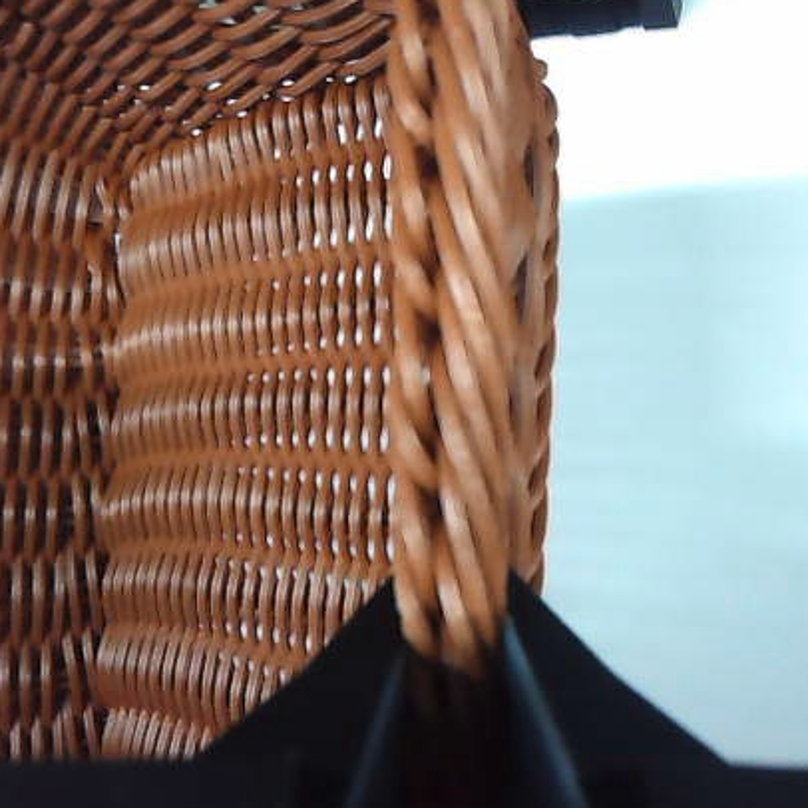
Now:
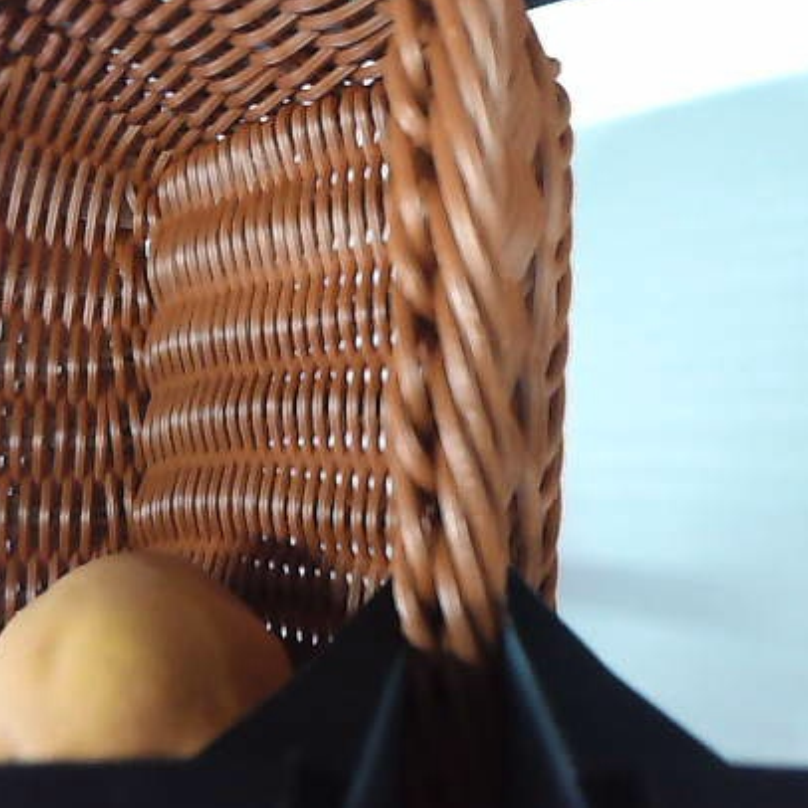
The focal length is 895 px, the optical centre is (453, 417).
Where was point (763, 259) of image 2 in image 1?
hidden
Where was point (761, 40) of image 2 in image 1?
[559, 120]
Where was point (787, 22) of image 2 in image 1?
[579, 109]
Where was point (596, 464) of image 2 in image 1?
hidden
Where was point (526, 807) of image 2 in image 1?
on the gripper
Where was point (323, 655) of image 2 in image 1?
on the gripper
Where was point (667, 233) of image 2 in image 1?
hidden
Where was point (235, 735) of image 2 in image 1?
on the gripper
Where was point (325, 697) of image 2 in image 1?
on the gripper
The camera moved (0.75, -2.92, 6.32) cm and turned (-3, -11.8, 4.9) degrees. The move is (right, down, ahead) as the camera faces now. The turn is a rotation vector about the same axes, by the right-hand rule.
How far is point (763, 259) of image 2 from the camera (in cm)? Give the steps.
In image 1: hidden, so can't triangulate
Estimated depth ~ 30.8 cm
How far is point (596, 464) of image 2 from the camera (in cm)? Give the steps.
In image 1: hidden, so can't triangulate
Estimated depth ~ 31.7 cm
